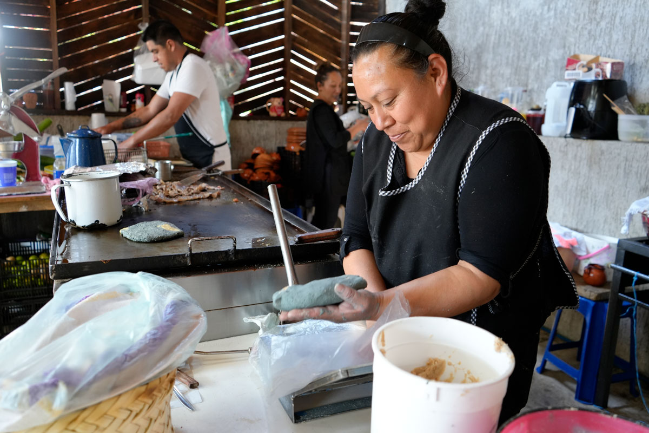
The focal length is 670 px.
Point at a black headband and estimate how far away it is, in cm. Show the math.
Position in the image: (393, 37)
Endpoints: (361, 29), (434, 50)
Span in the image = √((434 − 361)² + (50 − 29)²) = 76 px
Actual span ≈ 15.7 cm
Depth = focal length × actual span / span in the image = 670 × 15.7 / 76 = 138.4 cm
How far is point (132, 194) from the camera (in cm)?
230.6
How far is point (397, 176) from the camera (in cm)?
153.9
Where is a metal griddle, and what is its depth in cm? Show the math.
Position in the image: (199, 241)
Endpoints: (51, 250), (335, 241)
Span in the image = √((335 − 51)² + (250 − 241)²) = 284 px
Actual span ≈ 77.7 cm
Depth = focal length × actual span / span in the image = 670 × 77.7 / 284 = 183.3 cm
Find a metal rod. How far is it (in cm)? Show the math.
Position in the image: (282, 234)
Endpoints: (270, 184), (292, 285)
Span in the image = √((292 − 270)² + (285 − 184)²) = 103 px
Actual span ≈ 23.0 cm
Depth = focal length × actual span / span in the image = 670 × 23.0 / 103 = 149.6 cm
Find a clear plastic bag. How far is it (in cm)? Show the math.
Position in the image: (315, 349)
Endpoints: (256, 371), (409, 314)
Span in the image = √((409 − 256)² + (371 − 314)²) = 163 px
Actual span ≈ 30.3 cm
Depth = focal length × actual span / span in the image = 670 × 30.3 / 163 = 124.5 cm
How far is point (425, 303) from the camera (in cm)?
133.3
